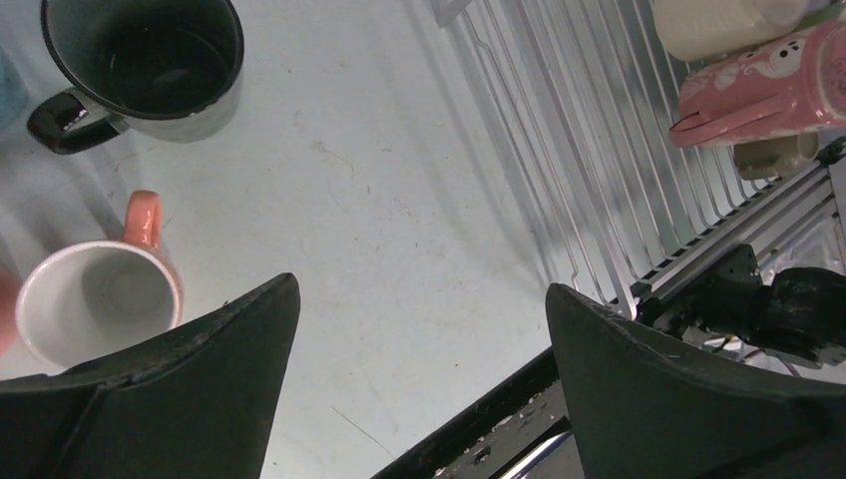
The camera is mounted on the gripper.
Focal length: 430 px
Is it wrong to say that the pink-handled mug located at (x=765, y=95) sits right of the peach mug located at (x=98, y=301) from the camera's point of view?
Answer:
No.
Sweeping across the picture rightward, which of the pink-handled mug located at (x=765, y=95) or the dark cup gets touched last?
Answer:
The pink-handled mug.
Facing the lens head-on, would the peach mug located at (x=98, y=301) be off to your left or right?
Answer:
Right.
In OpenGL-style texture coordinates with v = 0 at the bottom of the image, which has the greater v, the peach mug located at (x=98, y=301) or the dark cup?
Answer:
The dark cup.
